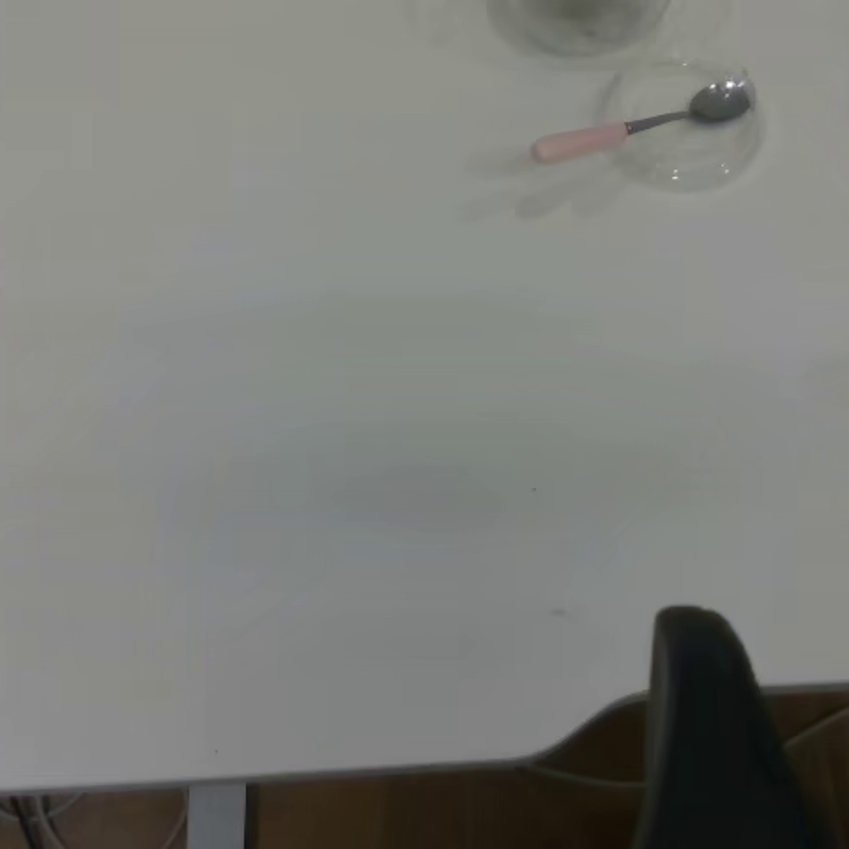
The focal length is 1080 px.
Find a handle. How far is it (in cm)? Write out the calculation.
Location: (566, 145)
Endpoints: (532, 154), (627, 130)
Apparent size = √((627 − 532)² + (154 − 130)²) = 98 px
Real size ≈ 5.3 cm
Distance from the camera = focal length × real size / apparent size = 1080 × 5.3 / 98 = 58.4 cm
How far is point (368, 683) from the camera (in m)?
0.46
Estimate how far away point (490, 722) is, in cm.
45.4
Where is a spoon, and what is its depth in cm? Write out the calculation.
Location: (724, 101)
Endpoints: (532, 147), (747, 95)
Apparent size = √((747 − 532)² + (147 − 95)²) = 221 px
Real size ≈ 12.3 cm
Distance from the camera = focal length × real size / apparent size = 1080 × 12.3 / 221 = 60.1 cm
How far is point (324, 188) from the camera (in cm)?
57.1
